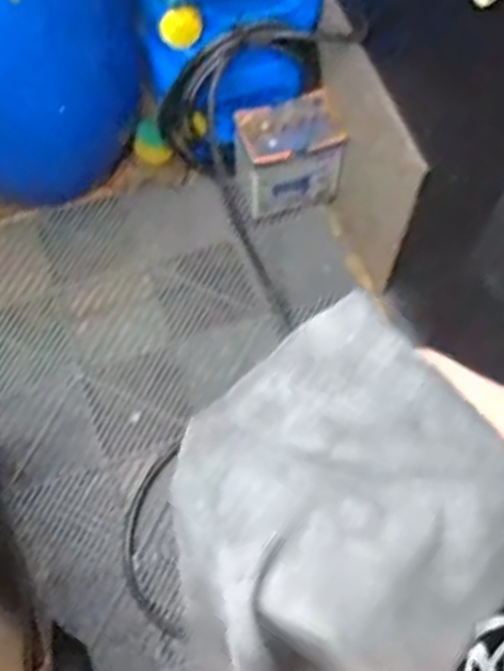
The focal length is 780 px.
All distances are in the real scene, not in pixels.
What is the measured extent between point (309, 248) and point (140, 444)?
55.4 centimetres

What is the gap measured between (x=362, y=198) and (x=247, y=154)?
0.856ft

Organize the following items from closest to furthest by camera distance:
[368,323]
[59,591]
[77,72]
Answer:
[368,323] → [59,591] → [77,72]

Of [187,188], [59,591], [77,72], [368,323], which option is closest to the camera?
[368,323]

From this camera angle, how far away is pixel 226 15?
1422mm

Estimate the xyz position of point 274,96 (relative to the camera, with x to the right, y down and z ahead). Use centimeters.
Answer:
(4.6, -47.8, 160.8)

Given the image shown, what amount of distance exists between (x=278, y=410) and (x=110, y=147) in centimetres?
137.7

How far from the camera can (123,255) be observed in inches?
66.91

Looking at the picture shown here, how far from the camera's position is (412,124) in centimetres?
127.4

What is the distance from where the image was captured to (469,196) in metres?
1.285

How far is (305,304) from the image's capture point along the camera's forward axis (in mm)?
1651

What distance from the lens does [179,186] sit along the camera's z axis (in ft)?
5.797

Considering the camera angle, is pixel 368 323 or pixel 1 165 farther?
pixel 1 165

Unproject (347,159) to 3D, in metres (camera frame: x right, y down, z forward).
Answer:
(0.195, -0.358, 1.631)

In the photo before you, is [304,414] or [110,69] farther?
[110,69]

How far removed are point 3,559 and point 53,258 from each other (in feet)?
3.599

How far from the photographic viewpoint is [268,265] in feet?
5.378

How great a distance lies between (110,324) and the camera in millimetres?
1637

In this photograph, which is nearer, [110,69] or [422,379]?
[422,379]

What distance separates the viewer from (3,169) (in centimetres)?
163.8

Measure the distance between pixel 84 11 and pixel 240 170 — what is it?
44.5 cm

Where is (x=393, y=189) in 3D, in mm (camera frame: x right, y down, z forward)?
(254, -261, 1431)

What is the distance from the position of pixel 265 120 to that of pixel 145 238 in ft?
1.189
